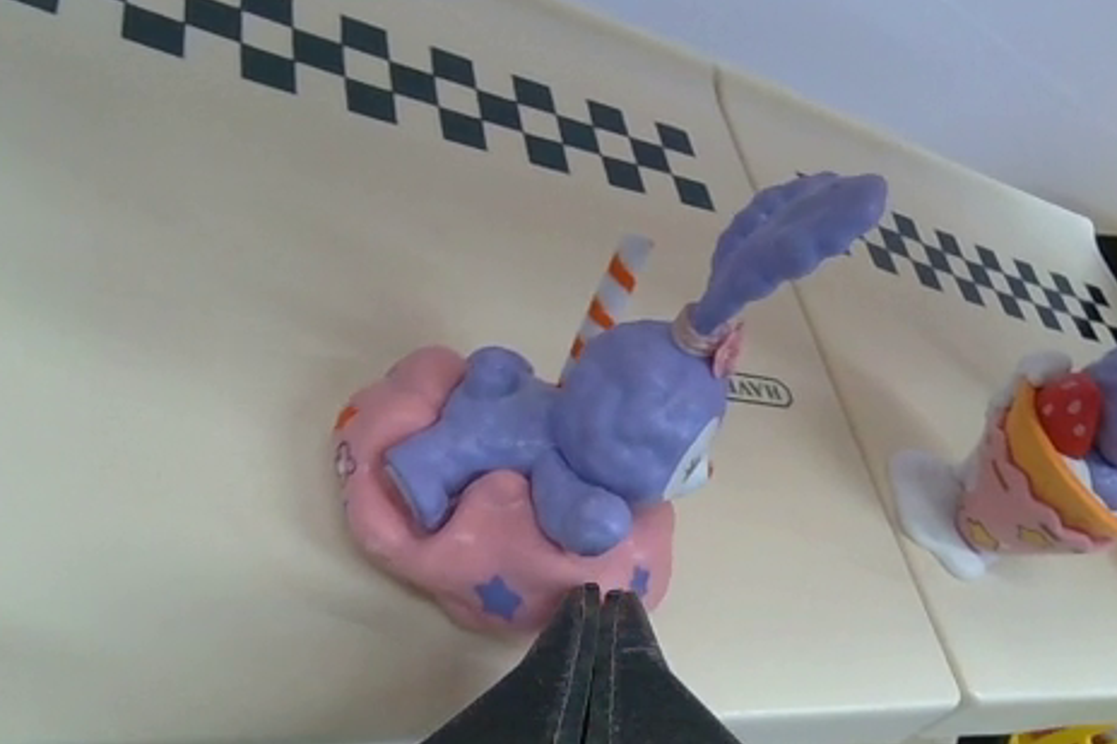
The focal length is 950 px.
Is the strawberry at (x=1067, y=405) too wide to fit between gripper fingers that open to 3 cm?
A: No B: Yes
Answer: A
Would the strawberry at (x=1067, y=405) need to be nudged right or left to be horizontally centred in the image?
A: left B: right
Answer: A
